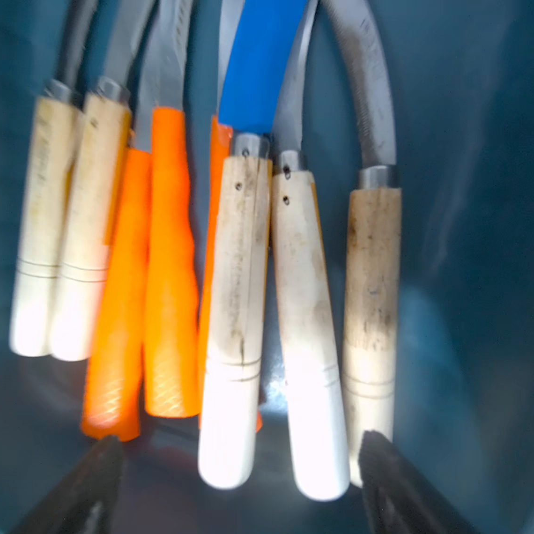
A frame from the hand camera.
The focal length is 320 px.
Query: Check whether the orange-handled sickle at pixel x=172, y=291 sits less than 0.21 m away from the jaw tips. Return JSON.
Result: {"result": true}
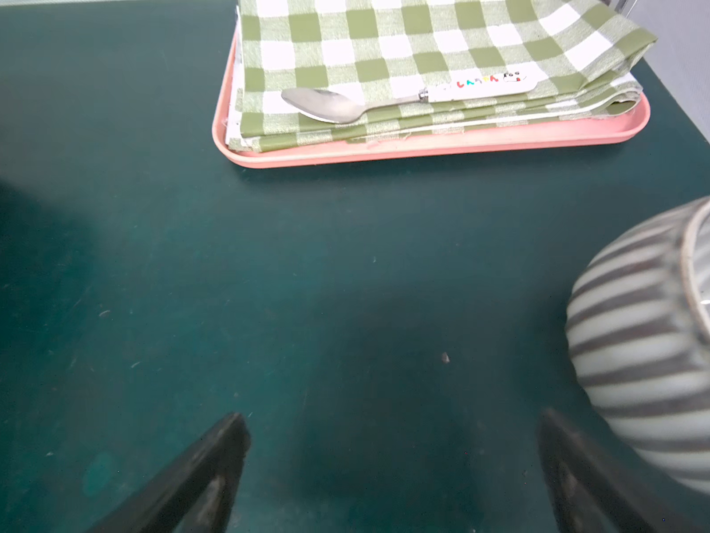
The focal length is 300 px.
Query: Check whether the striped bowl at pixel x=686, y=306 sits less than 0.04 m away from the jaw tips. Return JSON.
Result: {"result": false}
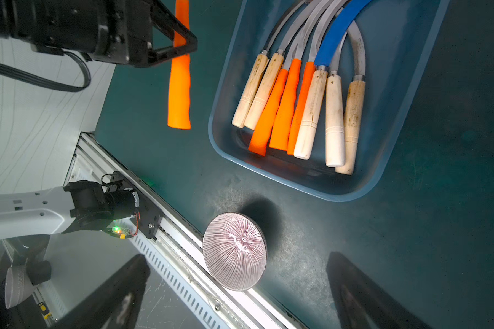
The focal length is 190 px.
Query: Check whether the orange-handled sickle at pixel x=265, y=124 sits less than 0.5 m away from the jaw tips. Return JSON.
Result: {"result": true}
